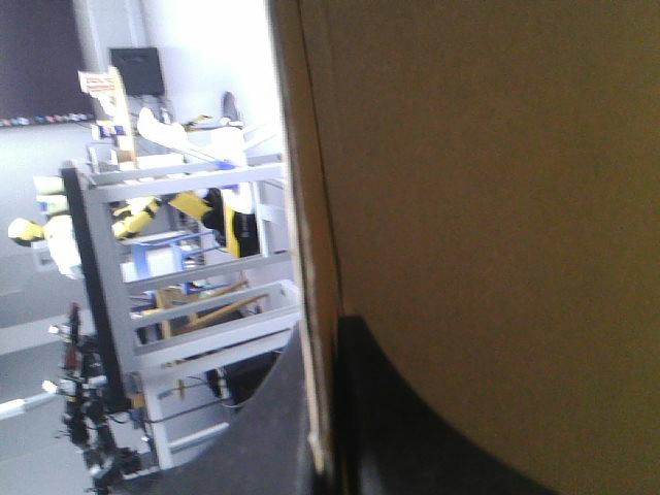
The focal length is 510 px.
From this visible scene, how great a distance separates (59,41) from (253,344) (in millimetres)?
3380

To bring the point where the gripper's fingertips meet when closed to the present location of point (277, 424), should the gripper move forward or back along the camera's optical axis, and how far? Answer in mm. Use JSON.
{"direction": "back", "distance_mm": 45}

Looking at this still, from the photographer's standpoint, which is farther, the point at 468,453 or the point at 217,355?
the point at 217,355

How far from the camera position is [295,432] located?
73 mm

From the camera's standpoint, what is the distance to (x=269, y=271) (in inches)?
112.52

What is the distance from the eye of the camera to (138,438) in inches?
72.69

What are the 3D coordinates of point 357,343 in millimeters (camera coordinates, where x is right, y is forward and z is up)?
(6, 101, -24)

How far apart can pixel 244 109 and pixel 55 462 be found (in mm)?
2318

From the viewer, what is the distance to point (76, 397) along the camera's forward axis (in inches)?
59.63

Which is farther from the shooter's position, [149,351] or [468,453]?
[149,351]

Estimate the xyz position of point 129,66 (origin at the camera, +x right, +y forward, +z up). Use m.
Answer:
(-1.565, 4.098, 1.242)

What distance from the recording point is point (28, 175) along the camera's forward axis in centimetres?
399.9

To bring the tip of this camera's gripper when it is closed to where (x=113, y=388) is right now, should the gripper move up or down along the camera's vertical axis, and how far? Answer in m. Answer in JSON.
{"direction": "down", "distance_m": 0.470}

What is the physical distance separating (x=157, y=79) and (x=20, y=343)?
95.38 inches

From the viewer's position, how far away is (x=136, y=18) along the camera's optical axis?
4241mm

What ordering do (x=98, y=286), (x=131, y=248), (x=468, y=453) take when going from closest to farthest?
(x=468, y=453)
(x=98, y=286)
(x=131, y=248)

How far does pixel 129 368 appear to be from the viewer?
1.577 meters

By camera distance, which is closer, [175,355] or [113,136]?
[175,355]

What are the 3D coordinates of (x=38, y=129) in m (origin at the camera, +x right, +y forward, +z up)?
(-2.226, 3.996, 0.720)

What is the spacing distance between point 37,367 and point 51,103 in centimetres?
204.2

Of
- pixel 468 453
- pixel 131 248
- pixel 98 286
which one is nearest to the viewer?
pixel 468 453

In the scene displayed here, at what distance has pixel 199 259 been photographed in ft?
12.573

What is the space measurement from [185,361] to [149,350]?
0.433ft

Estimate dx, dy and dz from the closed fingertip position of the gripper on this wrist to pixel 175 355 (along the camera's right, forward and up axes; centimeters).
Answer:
(-47.8, 150.9, -39.2)

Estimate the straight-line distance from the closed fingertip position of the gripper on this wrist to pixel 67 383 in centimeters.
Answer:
170.4

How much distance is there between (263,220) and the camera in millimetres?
2669

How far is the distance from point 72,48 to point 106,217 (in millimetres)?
3113
